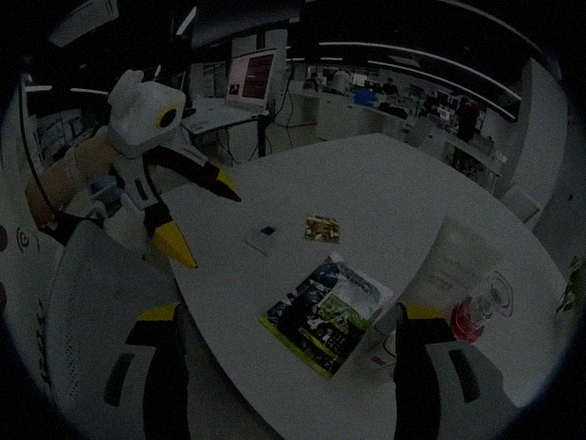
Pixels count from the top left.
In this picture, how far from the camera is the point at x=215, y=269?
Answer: About 27.9cm from the camera.
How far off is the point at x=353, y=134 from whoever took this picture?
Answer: Roughly 234.8cm from the viewpoint.
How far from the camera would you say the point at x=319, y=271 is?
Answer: 28.1cm from the camera.
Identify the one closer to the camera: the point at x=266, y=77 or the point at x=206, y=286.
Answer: It looks like the point at x=206, y=286 is nearer.
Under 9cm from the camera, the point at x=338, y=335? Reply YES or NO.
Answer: NO
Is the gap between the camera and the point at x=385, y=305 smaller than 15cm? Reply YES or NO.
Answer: NO
